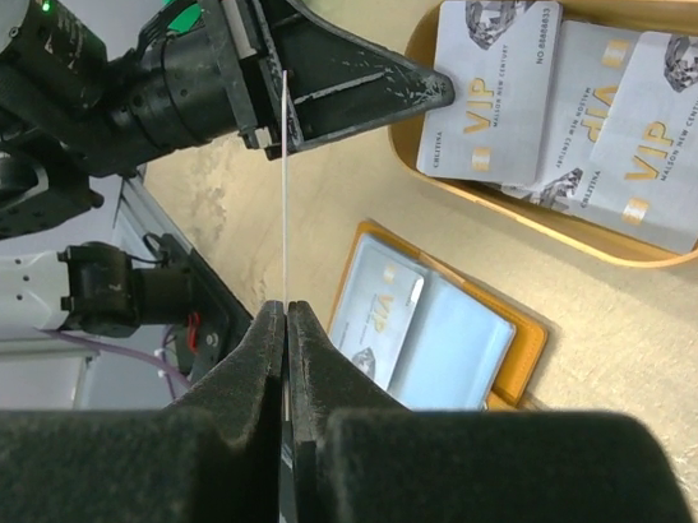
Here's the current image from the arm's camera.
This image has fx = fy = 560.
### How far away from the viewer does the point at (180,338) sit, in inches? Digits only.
24.4

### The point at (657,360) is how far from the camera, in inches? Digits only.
10.3

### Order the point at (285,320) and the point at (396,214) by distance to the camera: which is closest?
point at (285,320)

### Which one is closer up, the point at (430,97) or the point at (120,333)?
point at (430,97)

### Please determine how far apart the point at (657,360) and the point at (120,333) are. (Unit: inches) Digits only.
18.4

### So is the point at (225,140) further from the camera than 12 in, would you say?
yes

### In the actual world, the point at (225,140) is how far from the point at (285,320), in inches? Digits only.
19.1

